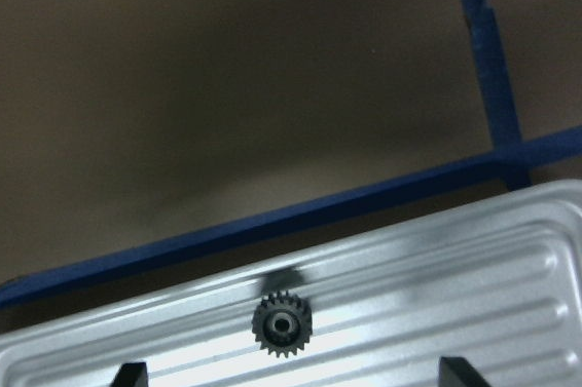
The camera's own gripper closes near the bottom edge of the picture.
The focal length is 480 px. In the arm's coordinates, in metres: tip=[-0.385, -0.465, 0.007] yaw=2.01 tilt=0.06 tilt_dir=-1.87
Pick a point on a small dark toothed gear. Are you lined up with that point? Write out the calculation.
Small dark toothed gear: at (282, 323)
Spot straight below the gripper: (289, 363)
Offset right in the picture ≈ -0.003 m
Offset up in the picture ≈ 0.012 m
Picture right, in the arm's axes = (cos(yaw), sin(yaw)) = (cos(2.01), sin(2.01)) = (-0.425, 0.905)
Picture up, in the arm's axes = (-sin(yaw), cos(yaw)) = (-0.905, -0.425)
Move = offset right × picture right + offset up × picture up = -0.003 × (-0.425, 0.905) + 0.012 × (-0.905, -0.425) = (-0.010, -0.008) m
New position = tip + move = (-0.385, -0.465) + (-0.010, -0.008) = (-0.395, -0.473) m
Length of the move = √((-0.010)² + (-0.008)²) = 0.013 m
Lined up (within 0.02 m)? 0.013 < 0.02, so yes
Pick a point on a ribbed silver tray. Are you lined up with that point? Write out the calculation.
Ribbed silver tray: at (469, 282)
Spot straight below the gripper: (289, 363)
Offset right in the picture ≈ 0.066 m
Offset up in the picture ≈ 0.024 m
Picture right, in the arm's axes = (cos(yaw), sin(yaw)) = (cos(2.01), sin(2.01)) = (-0.425, 0.905)
Picture up, in the arm's axes = (-sin(yaw), cos(yaw)) = (-0.905, -0.425)
Move = offset right × picture right + offset up × picture up = 0.066 × (-0.425, 0.905) + 0.024 × (-0.905, -0.425) = (-0.050, 0.050) m
New position = tip + move = (-0.385, -0.465) + (-0.050, 0.050) = (-0.435, -0.415) m
Length of the move = √((-0.050)² + 0.050²) = 0.071 m
Lined up (within 0.02 m)? 0.071 ≥ 0.02, so no
